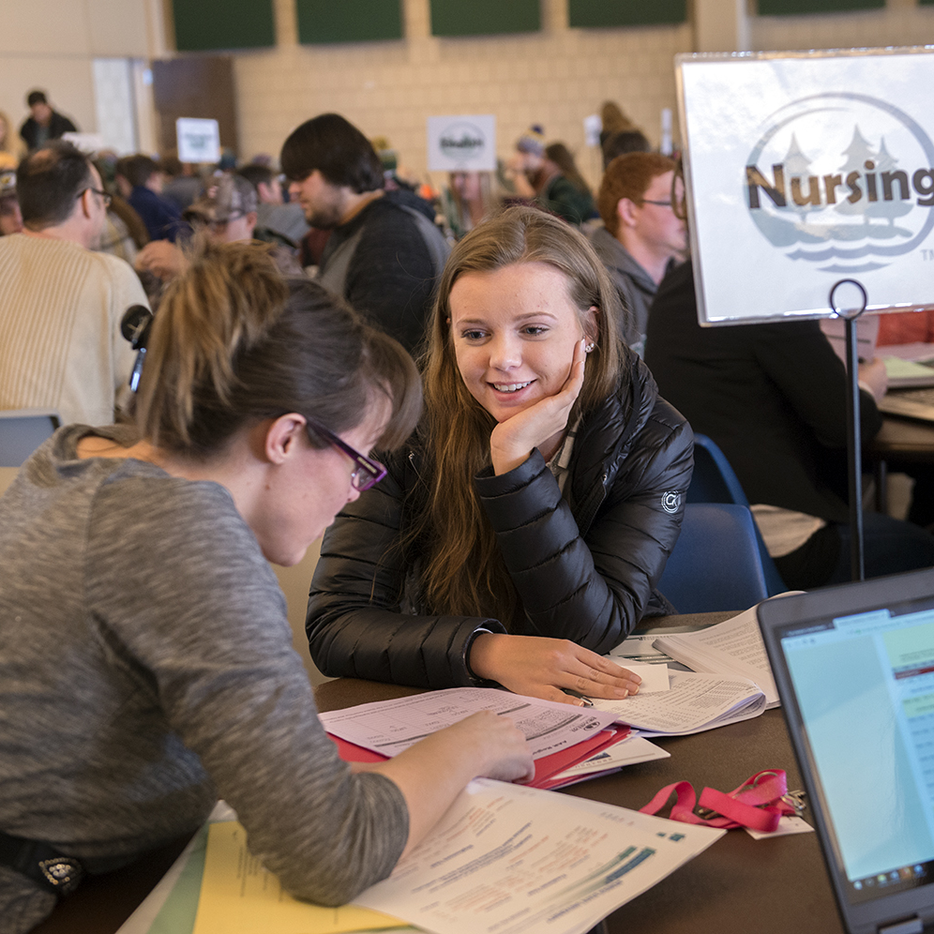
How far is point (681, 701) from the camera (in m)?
1.220
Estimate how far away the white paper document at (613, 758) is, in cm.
109.8
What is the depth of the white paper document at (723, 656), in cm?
141.0
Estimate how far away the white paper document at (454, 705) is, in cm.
120.2
